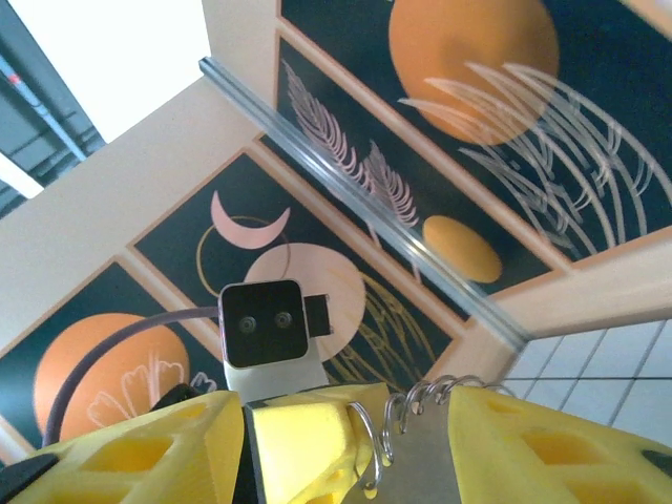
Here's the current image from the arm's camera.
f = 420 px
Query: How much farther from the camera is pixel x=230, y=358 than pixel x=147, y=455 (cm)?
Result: approx. 12.8 centimeters
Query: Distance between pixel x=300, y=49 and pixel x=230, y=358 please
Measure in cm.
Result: approx. 64.1 centimeters
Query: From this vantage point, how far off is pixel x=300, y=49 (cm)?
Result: approx. 70.1 centimeters
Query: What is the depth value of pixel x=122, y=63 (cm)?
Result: approx. 141.1 centimeters
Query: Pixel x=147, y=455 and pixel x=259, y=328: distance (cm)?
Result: approx. 13.5 centimeters
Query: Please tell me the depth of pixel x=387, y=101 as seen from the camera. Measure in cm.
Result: approx. 64.9 centimeters
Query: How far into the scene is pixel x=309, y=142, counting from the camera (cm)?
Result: approx. 90.6 centimeters
